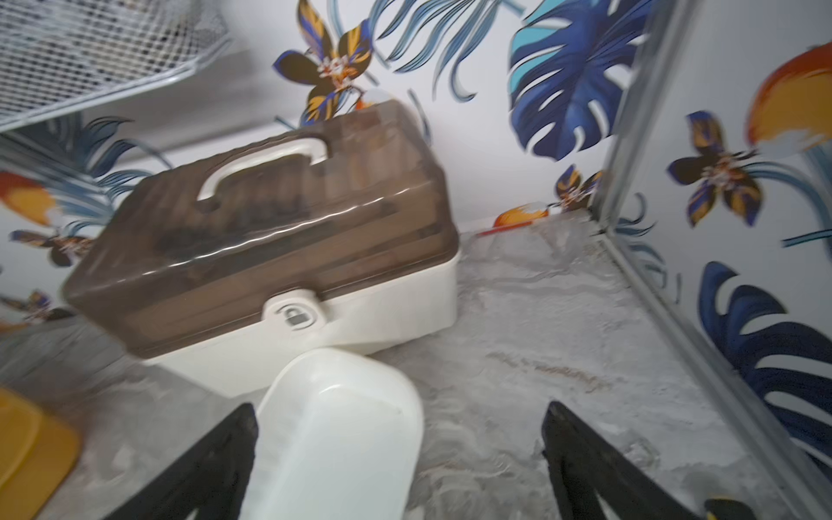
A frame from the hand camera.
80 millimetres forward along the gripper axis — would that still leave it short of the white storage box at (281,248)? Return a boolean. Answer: true
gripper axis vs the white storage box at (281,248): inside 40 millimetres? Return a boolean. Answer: false
